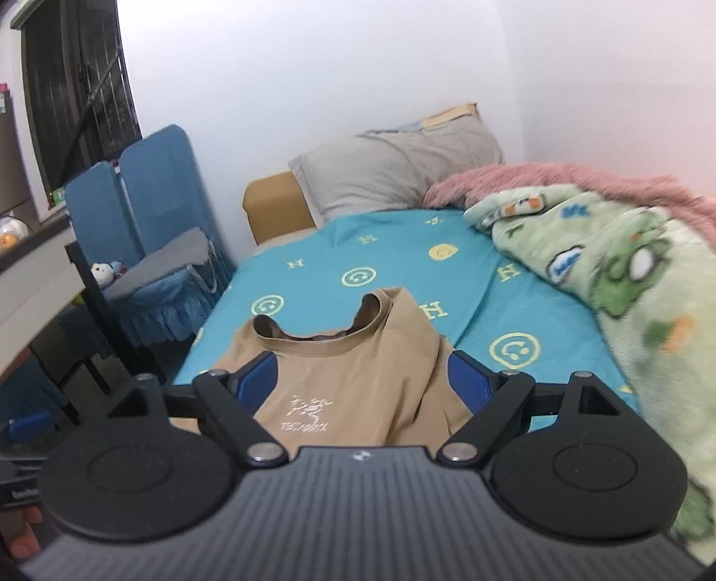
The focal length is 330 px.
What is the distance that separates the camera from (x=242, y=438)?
0.198ft

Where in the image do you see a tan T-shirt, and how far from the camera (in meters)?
(345, 385), 0.395 meters

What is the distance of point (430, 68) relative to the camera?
1025 millimetres

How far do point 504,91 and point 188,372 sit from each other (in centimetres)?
135.5

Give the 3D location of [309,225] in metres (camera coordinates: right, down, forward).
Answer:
(-0.181, -0.174, 1.085)

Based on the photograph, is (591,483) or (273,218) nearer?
(591,483)

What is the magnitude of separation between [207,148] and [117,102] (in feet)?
1.949

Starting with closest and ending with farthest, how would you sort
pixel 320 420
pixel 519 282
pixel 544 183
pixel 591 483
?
pixel 591 483 < pixel 320 420 < pixel 519 282 < pixel 544 183

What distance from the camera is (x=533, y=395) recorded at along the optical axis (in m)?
0.081

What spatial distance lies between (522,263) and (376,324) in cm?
34.0

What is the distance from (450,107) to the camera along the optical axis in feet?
3.583

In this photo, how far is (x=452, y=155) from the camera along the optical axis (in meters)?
0.982

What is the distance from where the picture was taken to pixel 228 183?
120.1 cm

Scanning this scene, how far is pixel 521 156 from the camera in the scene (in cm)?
117.4

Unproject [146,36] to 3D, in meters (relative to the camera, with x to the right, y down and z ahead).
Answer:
(-0.910, -1.010, 0.873)

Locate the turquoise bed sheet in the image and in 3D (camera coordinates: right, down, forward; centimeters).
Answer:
(403, 264), at (8.3, -3.0, 71.1)

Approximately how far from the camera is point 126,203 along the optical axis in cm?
118.5

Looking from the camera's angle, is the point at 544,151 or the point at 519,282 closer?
the point at 519,282

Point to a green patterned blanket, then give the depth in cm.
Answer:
(627, 286), 35.2 cm

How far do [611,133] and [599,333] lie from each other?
23.69 inches
